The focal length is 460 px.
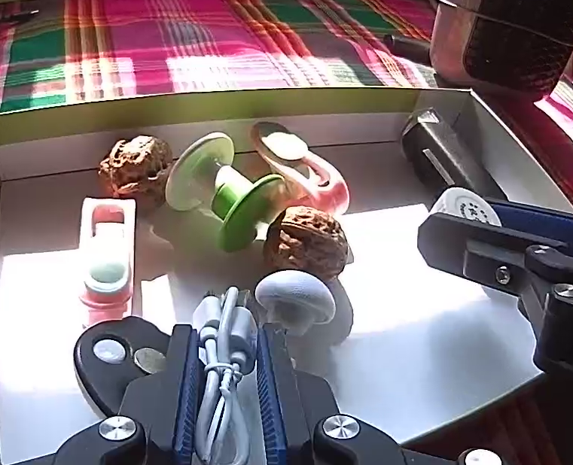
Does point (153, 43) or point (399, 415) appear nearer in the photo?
point (399, 415)

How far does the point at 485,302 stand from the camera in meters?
0.19

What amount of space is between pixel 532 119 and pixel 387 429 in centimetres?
28.4

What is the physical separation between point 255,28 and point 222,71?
0.07 metres

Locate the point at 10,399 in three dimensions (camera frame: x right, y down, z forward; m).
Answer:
(-0.083, 0.053, 0.117)

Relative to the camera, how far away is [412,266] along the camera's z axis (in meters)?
0.19

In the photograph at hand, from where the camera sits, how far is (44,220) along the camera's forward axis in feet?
0.54

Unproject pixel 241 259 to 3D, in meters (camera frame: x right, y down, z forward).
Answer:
(-0.017, 0.010, 0.173)

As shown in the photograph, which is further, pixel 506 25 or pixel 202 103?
pixel 506 25

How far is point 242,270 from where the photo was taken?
0.560 ft

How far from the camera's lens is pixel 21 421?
0.374ft

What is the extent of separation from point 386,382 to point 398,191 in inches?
3.88

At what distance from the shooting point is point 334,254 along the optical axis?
0.530ft

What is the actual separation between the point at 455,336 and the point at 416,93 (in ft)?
0.40

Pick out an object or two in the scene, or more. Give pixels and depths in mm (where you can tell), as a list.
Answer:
- coiled white USB cable (223,387)
- jar (464,206): 157 mm

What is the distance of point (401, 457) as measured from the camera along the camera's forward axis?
0.07m

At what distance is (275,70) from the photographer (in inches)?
10.75

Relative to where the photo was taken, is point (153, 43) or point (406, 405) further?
point (153, 43)
